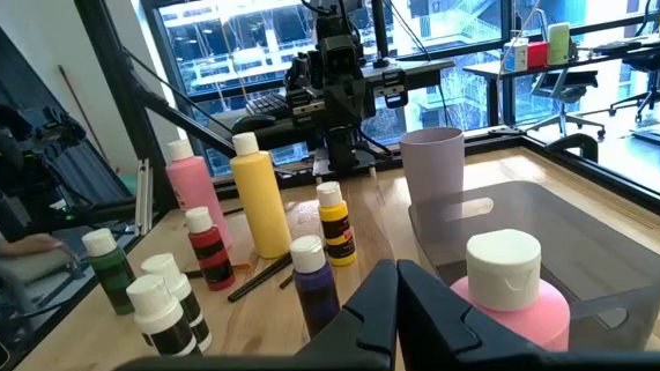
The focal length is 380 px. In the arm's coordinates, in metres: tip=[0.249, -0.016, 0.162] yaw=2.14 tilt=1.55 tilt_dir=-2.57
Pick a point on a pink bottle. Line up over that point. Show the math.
Pink bottle: pixel (508, 295)
Spot straight below the gripper: below the image
Offset right in the image ≈ 0.037 m
Offset up in the image ≈ 0.018 m
Image right, in the arm's axes = (cos(yaw), sin(yaw)) = (cos(2.14), sin(2.14)) = (-0.539, 0.842)
Image up, in the arm's axes = (-sin(yaw), cos(yaw)) = (-0.842, -0.539)
Move = offset right × image right + offset up × image up = 0.037 × (-0.539, 0.842) + 0.018 × (-0.842, -0.539) = (-0.035, 0.021) m
New position = tip + move = (0.249, -0.016) + (-0.035, 0.021) = (0.214, 0.005) m
Distance to move = √((-0.035)² + 0.021²) = 0.041 m
Lined up to begin with (within 0.02 m)? 0.041 ≥ 0.02, so no
